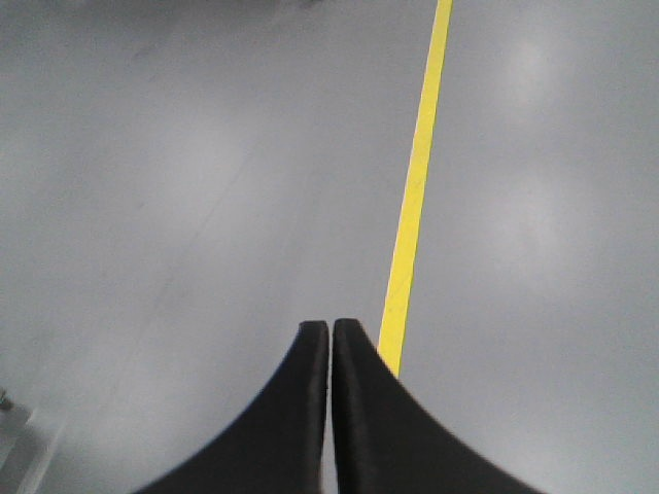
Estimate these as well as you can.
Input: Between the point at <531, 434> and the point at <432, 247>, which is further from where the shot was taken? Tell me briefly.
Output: The point at <432, 247> lies farther out.
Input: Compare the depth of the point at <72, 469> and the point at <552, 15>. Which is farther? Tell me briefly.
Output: That's the point at <552, 15>.
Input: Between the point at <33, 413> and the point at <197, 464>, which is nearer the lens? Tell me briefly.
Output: Going with the point at <197, 464>.
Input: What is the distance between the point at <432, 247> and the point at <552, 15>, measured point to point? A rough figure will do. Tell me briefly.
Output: I'd say 1.20 m.
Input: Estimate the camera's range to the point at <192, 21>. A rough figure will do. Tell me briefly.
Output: Close to 2.09 m.
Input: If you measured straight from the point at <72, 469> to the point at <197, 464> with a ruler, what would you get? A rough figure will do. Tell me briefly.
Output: ~1.21 m
